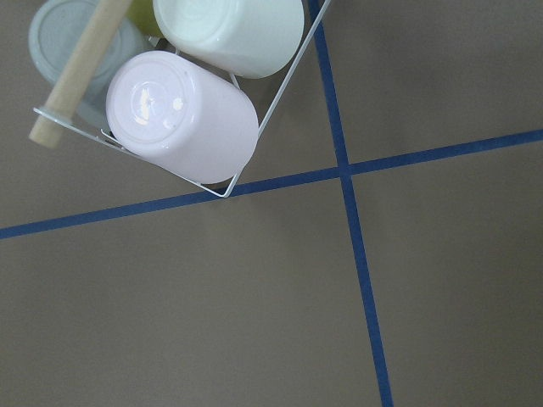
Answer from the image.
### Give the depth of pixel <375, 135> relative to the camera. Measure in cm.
roughly 35.9 cm

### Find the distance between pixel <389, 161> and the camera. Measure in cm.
roughly 35.7 cm

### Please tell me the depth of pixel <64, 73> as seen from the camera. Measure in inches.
roughly 8.1 in

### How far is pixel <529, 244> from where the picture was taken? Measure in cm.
roughly 34.3 cm

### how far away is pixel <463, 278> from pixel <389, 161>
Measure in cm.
roughly 12.2 cm

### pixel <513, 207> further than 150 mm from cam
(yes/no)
yes

